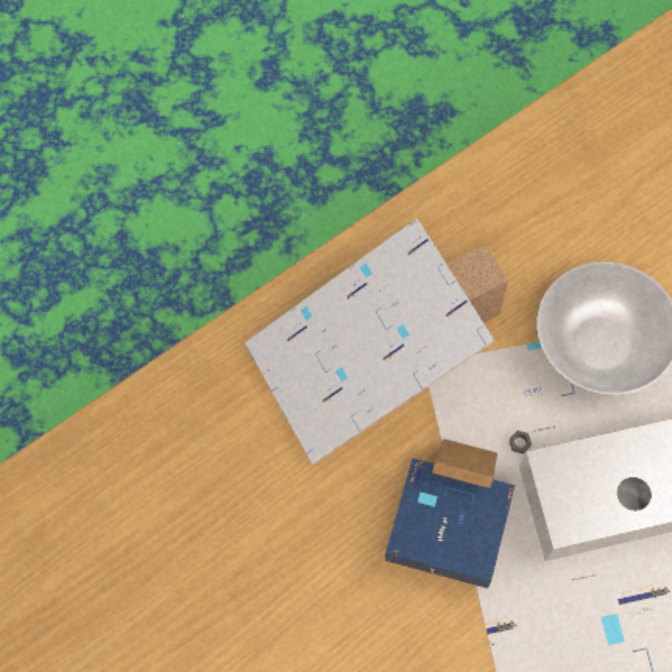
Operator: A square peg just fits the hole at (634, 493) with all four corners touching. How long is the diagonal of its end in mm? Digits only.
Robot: 33
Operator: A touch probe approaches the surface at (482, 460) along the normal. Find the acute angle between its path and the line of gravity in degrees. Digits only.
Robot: 53
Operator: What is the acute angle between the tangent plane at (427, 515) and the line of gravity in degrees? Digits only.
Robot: 90
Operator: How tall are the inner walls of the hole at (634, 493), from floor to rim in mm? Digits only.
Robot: 50
